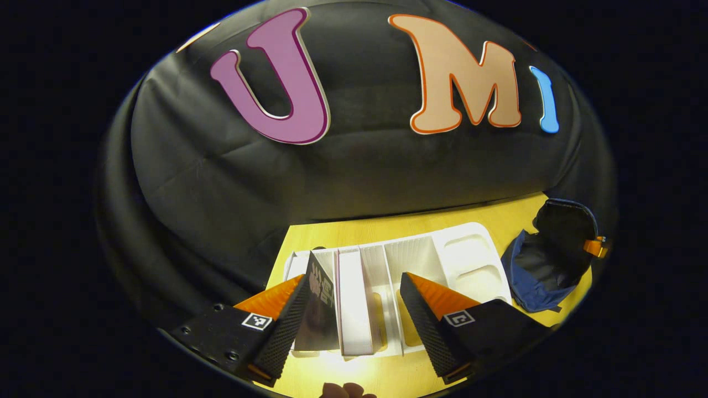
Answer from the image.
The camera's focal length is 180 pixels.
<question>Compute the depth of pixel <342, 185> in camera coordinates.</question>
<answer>Pixel <342, 185> sits about 41.2 centimetres away.</answer>
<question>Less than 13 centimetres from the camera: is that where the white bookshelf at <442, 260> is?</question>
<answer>No</answer>
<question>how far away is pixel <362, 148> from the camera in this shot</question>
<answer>Close to 33.4 centimetres.</answer>
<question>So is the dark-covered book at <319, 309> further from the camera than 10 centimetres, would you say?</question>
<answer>Yes</answer>
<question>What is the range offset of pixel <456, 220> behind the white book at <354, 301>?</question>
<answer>That's about 33.4 centimetres.</answer>
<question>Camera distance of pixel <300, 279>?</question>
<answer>Looks like 13.8 centimetres.</answer>
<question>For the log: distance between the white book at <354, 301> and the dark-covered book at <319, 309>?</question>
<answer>Looks like 7.3 centimetres.</answer>
